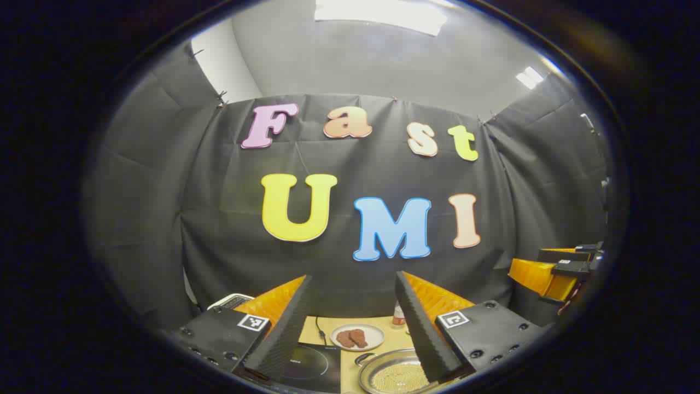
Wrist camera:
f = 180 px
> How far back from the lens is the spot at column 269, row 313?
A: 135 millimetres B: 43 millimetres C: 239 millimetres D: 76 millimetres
D
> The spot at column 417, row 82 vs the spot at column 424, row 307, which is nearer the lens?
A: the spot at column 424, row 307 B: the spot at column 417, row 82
A
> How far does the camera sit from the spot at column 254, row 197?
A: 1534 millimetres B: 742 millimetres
B
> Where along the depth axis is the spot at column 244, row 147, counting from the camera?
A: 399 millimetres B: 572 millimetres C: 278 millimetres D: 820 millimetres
D
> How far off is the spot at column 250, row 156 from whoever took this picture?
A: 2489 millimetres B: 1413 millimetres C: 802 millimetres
C
